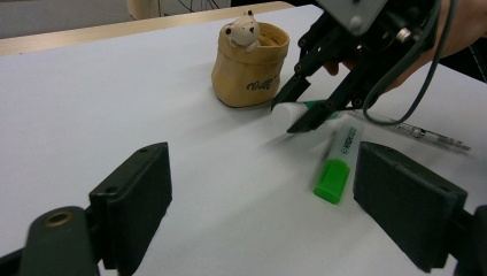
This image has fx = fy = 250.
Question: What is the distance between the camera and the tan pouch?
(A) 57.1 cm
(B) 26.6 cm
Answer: B

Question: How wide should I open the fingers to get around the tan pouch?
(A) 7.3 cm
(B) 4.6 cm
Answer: A

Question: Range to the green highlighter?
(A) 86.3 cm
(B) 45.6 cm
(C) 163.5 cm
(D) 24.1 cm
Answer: D

